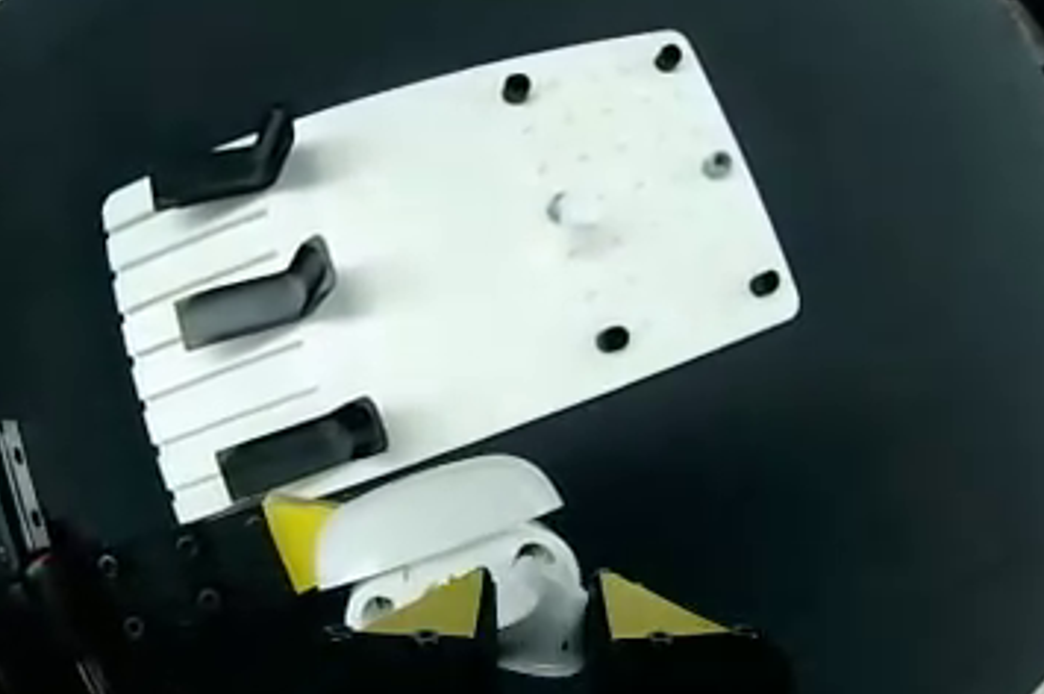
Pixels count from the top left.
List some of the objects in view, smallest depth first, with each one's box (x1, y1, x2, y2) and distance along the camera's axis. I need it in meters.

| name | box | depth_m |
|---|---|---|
| black plastic bracket | [218, 397, 388, 500] | 0.209 |
| black plastic bracket | [176, 238, 335, 350] | 0.211 |
| black plastic bracket | [150, 106, 294, 209] | 0.223 |
| white board | [103, 32, 800, 523] | 0.264 |

